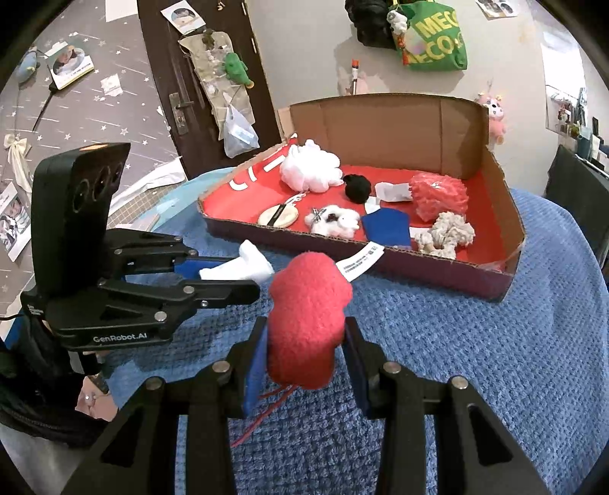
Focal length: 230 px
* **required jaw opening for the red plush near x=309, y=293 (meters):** 0.036
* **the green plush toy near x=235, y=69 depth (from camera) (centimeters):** 95.4
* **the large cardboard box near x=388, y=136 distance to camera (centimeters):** 33.2
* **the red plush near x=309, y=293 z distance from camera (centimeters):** 10.9
